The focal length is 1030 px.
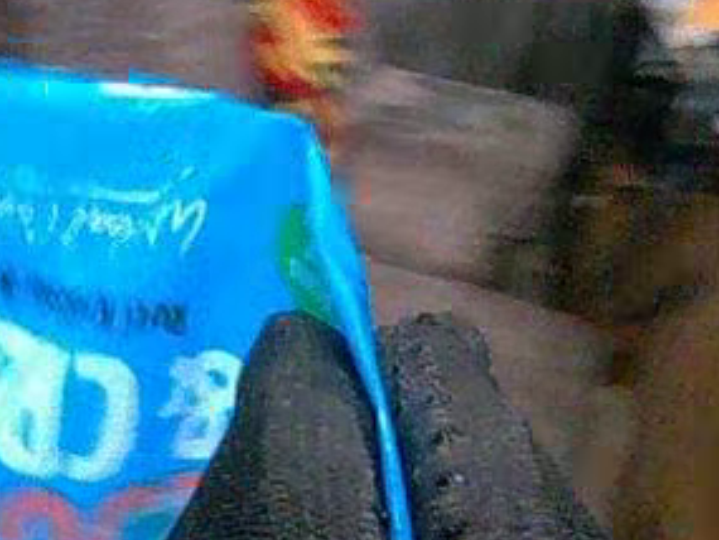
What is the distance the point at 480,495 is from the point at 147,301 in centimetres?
6.3

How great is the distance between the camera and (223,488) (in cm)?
6.8

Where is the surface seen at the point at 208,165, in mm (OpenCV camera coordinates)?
(-17, -12, 114)

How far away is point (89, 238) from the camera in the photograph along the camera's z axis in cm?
12.2

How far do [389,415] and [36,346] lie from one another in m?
0.066

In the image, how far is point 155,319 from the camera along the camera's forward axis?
12.1 centimetres

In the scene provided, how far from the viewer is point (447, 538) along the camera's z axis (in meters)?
0.067

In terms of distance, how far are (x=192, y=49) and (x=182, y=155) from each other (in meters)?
0.877

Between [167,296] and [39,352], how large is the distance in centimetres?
2.2

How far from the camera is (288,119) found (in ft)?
0.355

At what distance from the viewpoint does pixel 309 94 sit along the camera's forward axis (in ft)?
4.107

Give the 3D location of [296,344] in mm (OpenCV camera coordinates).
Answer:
(-5, 6, 86)

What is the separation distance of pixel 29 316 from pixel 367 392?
64mm

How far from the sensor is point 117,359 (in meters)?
0.125

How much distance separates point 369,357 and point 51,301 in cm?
5.7

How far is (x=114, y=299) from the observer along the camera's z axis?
0.123m

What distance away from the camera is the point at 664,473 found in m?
1.037

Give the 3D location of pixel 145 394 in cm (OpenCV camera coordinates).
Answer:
(-2.7, 1.6, 12.5)
